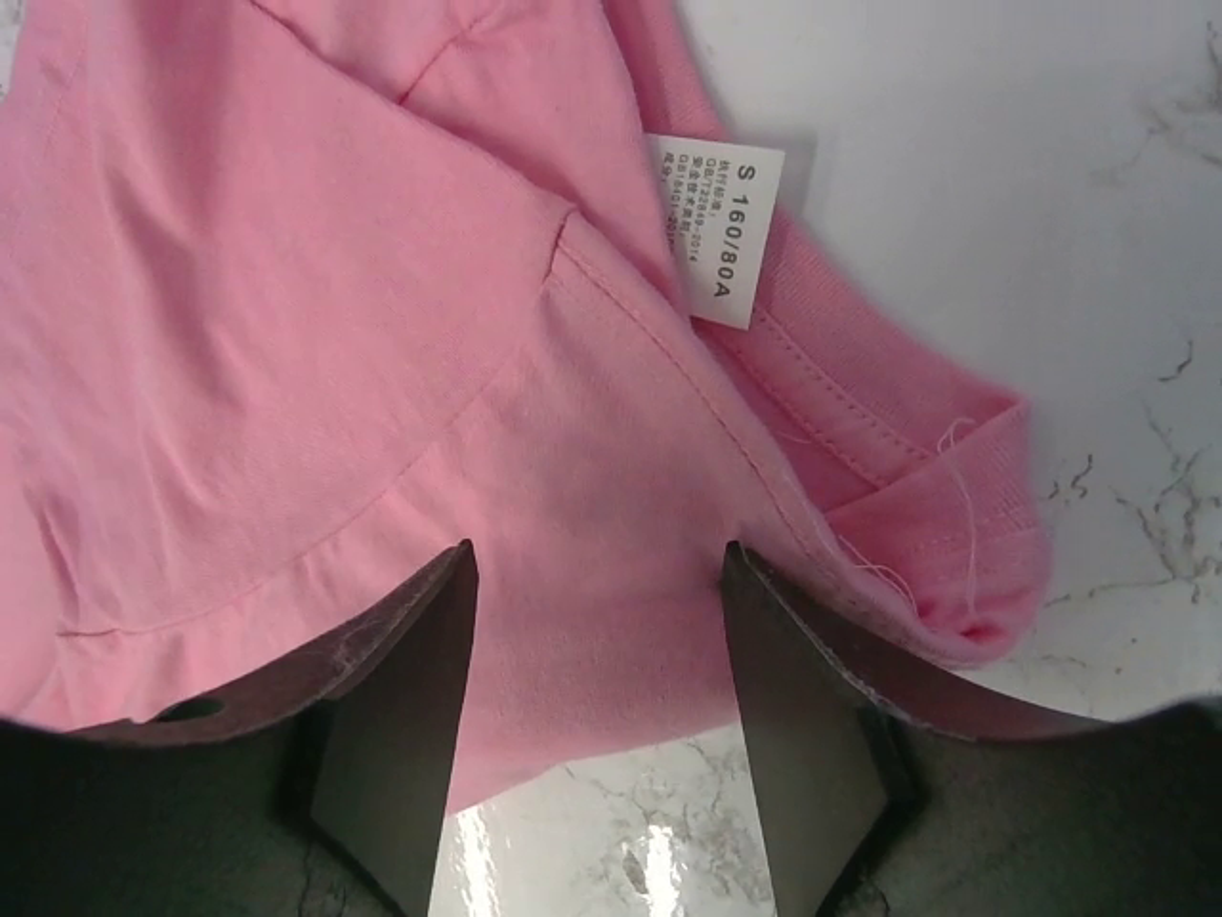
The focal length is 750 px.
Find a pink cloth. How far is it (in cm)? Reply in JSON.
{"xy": [340, 300], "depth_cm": 17.5}
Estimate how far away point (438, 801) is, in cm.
11.6
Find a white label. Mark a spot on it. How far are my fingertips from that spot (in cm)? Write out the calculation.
Where the fingertips would meet: at (598, 564), depth: about 14.9 cm
White label: at (718, 186), depth: about 13.4 cm
Forward = object depth - fingertip depth = 13.4 - 14.9 = -1.5 cm
Right of the fingertips: about 2.2 cm
Down from the fingertips: about -7.0 cm
Total distance = sqrt(forward^2 + right^2 + down^2) = sqrt((-1.5)^2 + 2.2^2 + (-7.0)^2) = 7.5 cm
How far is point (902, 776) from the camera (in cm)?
6.1
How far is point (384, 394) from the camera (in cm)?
17.5
